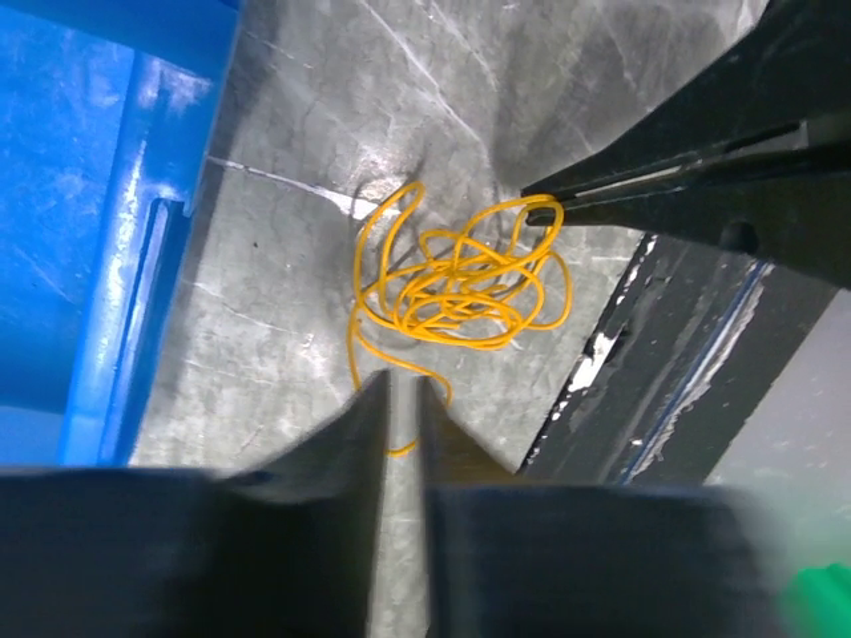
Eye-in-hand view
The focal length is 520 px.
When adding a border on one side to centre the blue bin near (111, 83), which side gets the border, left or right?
left
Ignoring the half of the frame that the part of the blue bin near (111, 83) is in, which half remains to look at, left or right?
right
